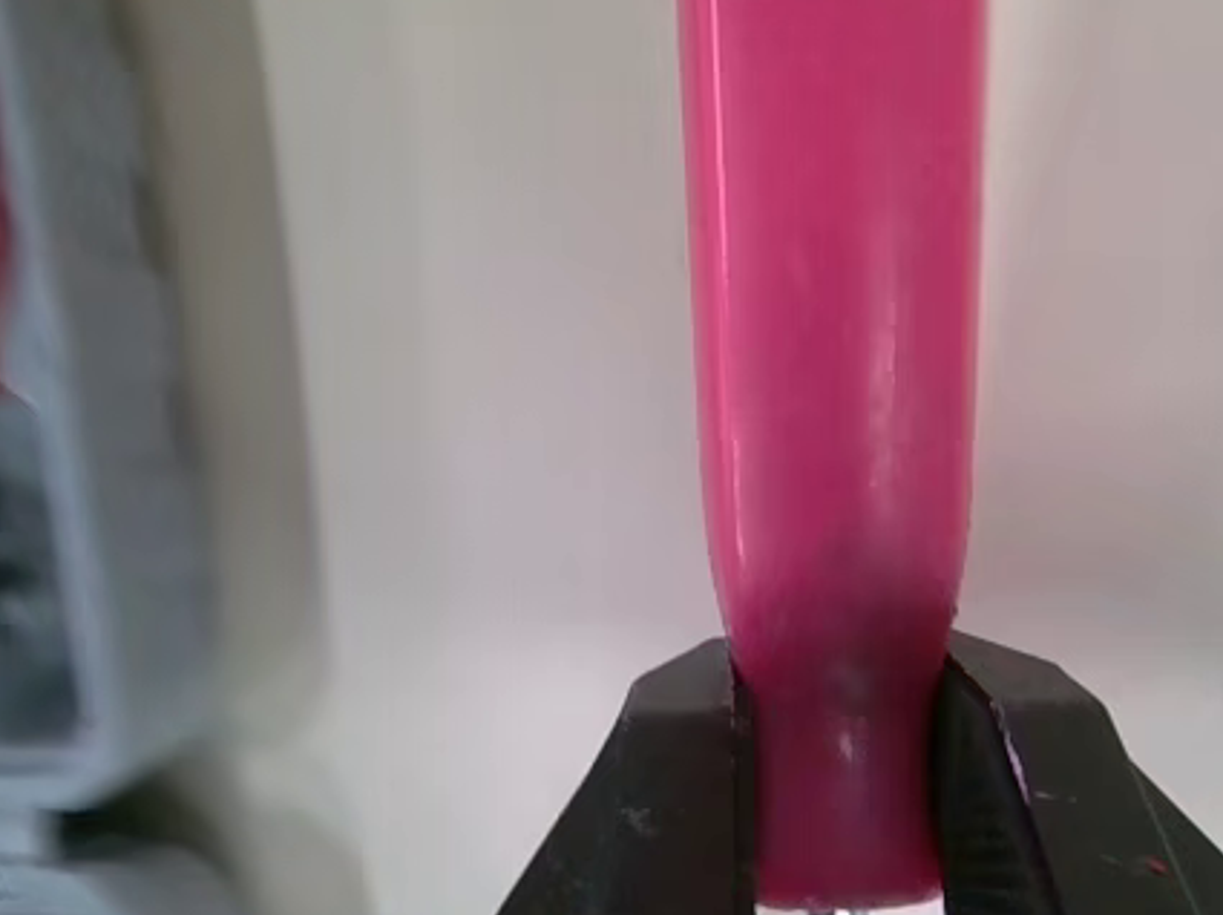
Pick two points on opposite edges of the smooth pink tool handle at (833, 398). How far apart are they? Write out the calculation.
Physical size: about 2.1 cm
Opposite edges: (700, 398), (971, 398)
Size in pixels = 971 - 700 = 271 px
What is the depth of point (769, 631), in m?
0.088
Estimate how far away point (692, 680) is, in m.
0.087
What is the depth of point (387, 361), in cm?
13.7
